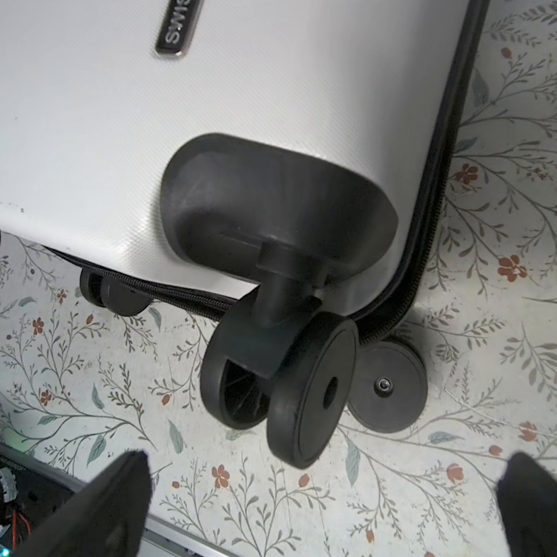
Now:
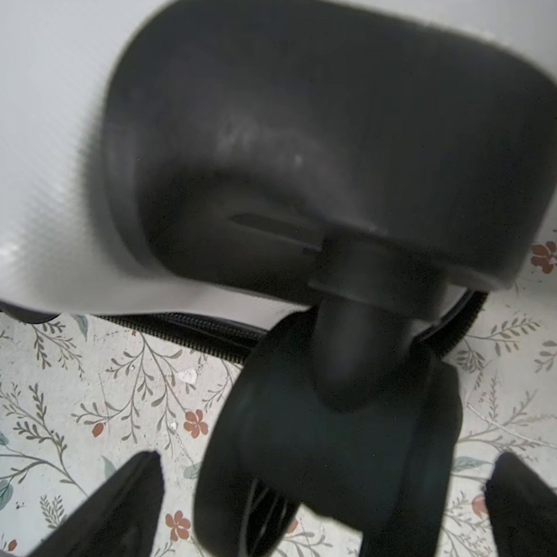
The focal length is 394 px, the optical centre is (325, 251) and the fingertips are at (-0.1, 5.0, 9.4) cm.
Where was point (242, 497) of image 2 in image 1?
[218, 368]
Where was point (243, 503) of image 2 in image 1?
[218, 371]
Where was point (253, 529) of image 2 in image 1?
[231, 402]
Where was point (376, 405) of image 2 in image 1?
[282, 323]
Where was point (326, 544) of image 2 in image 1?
[330, 497]
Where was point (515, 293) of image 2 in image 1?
[485, 298]
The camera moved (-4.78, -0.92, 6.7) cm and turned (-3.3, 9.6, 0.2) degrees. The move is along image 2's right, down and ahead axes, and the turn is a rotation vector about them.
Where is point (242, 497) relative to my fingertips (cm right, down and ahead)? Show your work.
Match in image 1: (218, 368)
Lens distortion: small
Corrected for the turn = (218, 368) rotated by (3.3, -9.6, -0.2) degrees = (146, 351)
Parallax in y = 351 - 497 = -146 px
Pixels from centre = 351 - 251 = 100 px
Depth = (focal length · move down - pixels from centre · move ahead) / parallax = (394 · (-0.92) - 100 · 6.7) / (-146) = (-362.48 - 670) / (-146) = -1032.48 / (-146) = 7.1 cm
Right of the camera ≈ -1.5 cm
Down from the camera ≈ 4.1 cm
From the fingertips = (right, down, depth) - fingertips = (-1.5, 4.1, 7.1) - (-0.1, 5.0, 9.4) = (-1.4, -0.9, -2.3) cm
Between the fingers? no
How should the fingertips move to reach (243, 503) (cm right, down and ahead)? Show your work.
Match in image 1: (218, 371)
Lens distortion: small
Corrected for the turn = (218, 371) rotated by (3.3, -9.6, -0.2) degrees = (146, 354)
Parallax in y = 354 - 503 = -149 px
Pixels from centre = 354 - 251 = 103 px
Depth = (focal length · move down - pixels from centre · move ahead) / parallax = (394 · (-0.92) - 103 · 6.7) / (-149) = (-362.48 - 690.1) / (-149) = -1052.58 / (-149) = 7.1 cm
Right of the camera ≈ -1.5 cm
Down from the camera ≈ 4.2 cm
From the fingertips = (right, down, depth) - fingertips = (-1.5, 4.2, 7.1) - (-0.1, 5.0, 9.4) = (-1.4, -0.8, -2.3) cm
Between the fingers? maybe
